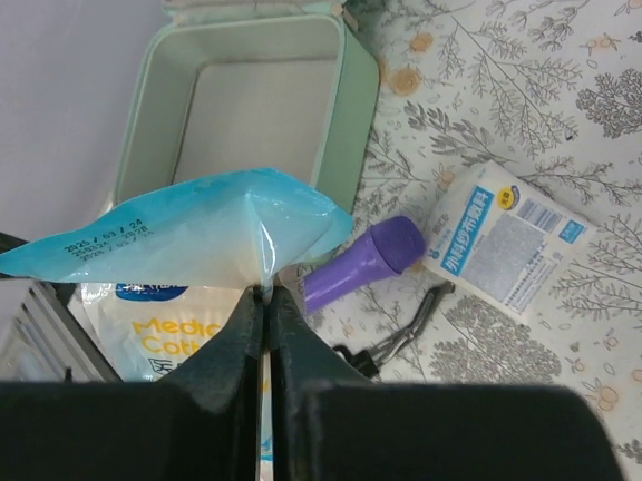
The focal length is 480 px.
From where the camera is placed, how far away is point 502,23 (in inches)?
16.96

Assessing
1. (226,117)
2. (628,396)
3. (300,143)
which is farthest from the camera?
(226,117)

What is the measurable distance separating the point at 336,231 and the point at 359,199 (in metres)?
0.344

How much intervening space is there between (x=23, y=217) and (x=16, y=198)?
34 millimetres

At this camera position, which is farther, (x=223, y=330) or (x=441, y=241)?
(x=441, y=241)

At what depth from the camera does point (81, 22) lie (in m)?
0.560

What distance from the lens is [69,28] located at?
552mm

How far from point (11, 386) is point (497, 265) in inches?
15.43

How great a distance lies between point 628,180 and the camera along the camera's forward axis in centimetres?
37.4

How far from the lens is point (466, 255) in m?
0.401

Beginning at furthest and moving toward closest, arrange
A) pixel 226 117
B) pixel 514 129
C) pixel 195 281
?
pixel 226 117, pixel 514 129, pixel 195 281

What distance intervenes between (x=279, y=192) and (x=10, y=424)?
0.312ft

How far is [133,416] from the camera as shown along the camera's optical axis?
31 mm

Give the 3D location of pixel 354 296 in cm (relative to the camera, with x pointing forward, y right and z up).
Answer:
(46.0, 3.0, -5.3)

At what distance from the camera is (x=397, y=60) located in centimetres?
47.2

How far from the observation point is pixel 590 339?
37.2 cm

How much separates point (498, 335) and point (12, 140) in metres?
0.593

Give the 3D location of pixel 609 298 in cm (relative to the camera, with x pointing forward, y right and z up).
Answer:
(37.0, 20.7, -4.2)

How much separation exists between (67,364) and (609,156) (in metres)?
0.669

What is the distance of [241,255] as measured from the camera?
0.427 ft

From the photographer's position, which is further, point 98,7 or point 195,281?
point 98,7

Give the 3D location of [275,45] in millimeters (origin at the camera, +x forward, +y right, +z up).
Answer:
(497, -48, 203)
